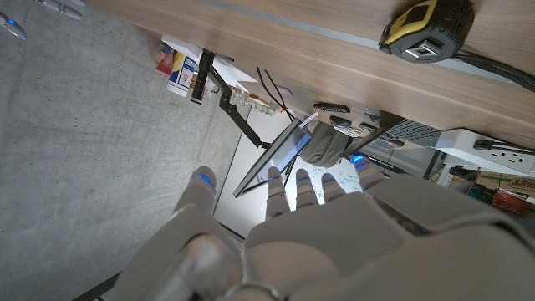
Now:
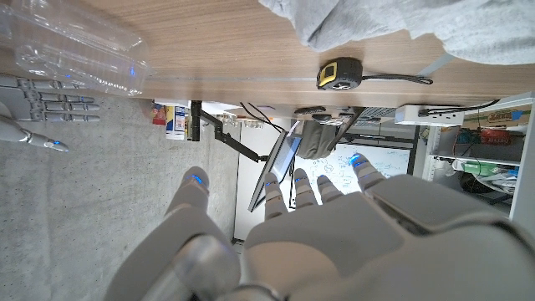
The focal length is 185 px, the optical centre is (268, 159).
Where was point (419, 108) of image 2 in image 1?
[478, 137]
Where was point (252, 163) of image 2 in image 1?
[251, 147]
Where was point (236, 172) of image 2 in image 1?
[232, 154]
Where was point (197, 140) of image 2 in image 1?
[199, 99]
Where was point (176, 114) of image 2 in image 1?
[184, 67]
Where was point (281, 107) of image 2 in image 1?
[300, 94]
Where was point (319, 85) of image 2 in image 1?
[385, 43]
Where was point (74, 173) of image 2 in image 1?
[50, 89]
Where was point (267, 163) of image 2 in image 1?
[267, 152]
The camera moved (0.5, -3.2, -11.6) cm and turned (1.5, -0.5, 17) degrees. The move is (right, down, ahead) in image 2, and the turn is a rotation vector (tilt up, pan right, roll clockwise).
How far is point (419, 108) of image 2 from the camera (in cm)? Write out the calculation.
Same point in image 1: (478, 137)
Lens distortion: small
Corrected for the turn = (478, 137) rotated by (-1.5, 0.5, -17) degrees = (465, 81)
Disparity in x = 465 - 419 = 46 px
Pixels from centre = 465 - 268 = 197 px
Depth = (focal length * move right - pixels from centre * move ahead) / disparity = (185 * 0.5 - 197 * (-11.6)) / 46 = (92.5 - (-2285.2)) / 46 = 2377.7 / 46 = 51.7 cm
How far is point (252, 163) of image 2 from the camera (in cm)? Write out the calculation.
Same point in image 1: (251, 147)
Lens distortion: small
Corrected for the turn = (251, 147) rotated by (-1.5, 0.5, -17) degrees = (251, 157)
Disparity in y = 157 - 163 = -6 px, too small to triangulate
Depth: about 260.4 cm
